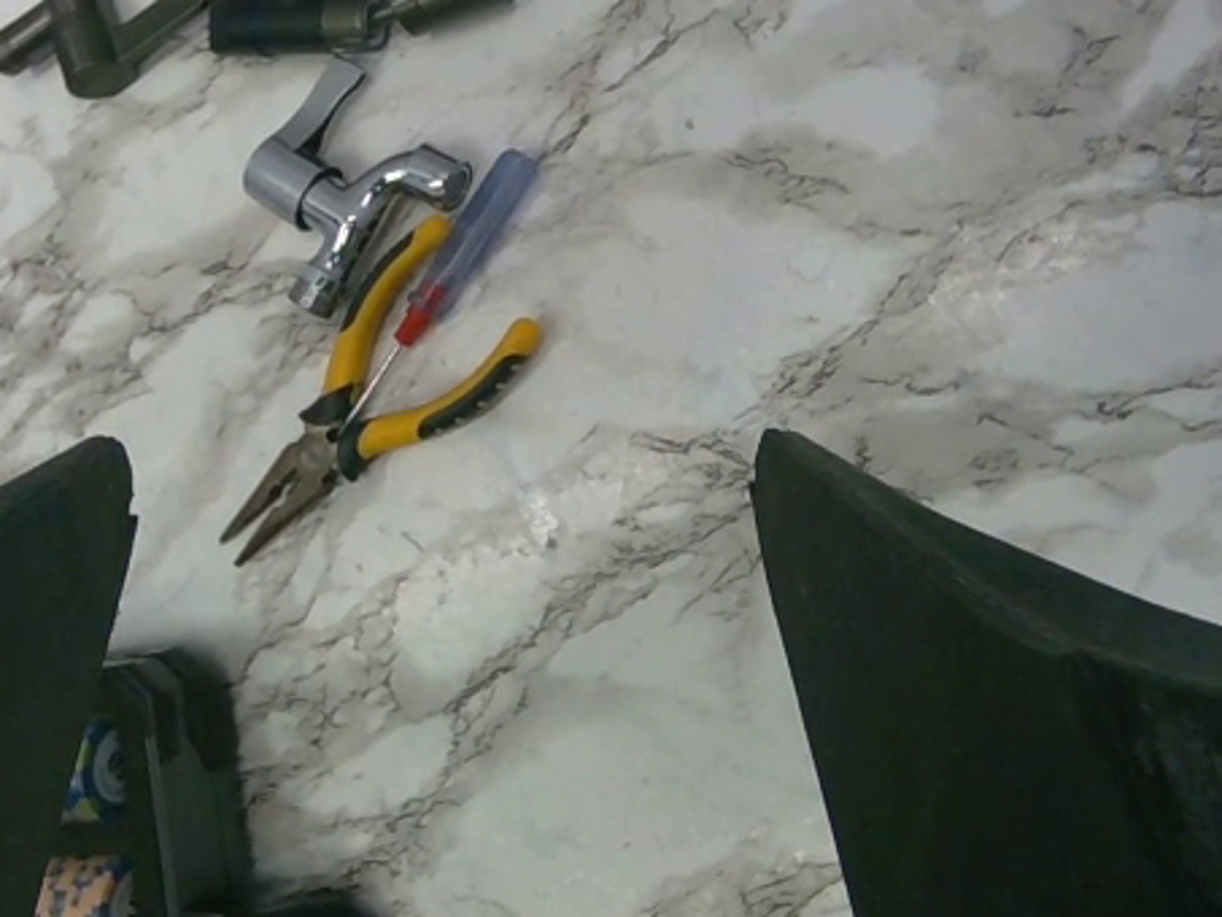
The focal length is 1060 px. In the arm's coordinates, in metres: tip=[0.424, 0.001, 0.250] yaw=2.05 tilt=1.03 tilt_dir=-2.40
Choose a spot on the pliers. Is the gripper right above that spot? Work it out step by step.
Pliers: pixel (333, 449)
Where the gripper would land: (744, 441)
Gap right in the image ≈ -0.155 m
Gap up in the image ≈ -0.001 m
Image right, in the arm's axes = (cos(yaw), sin(yaw)) = (cos(2.05), sin(2.05)) = (-0.461, 0.887)
Image up, in the arm's axes = (-sin(yaw), cos(yaw)) = (-0.887, -0.461)
Move = gap right × image right + gap up × image up = -0.155 × (-0.461, 0.887) + (-0.001) × (-0.887, -0.461) = (0.072, -0.137) m
New position = tip + move = (0.424, 0.001) + (0.072, -0.137) = (0.496, -0.136) m
Length of the move = √(0.072² + (-0.137)²) = 0.155 m
Lined up (within 0.02 m)? 0.155 ≥ 0.02, so no
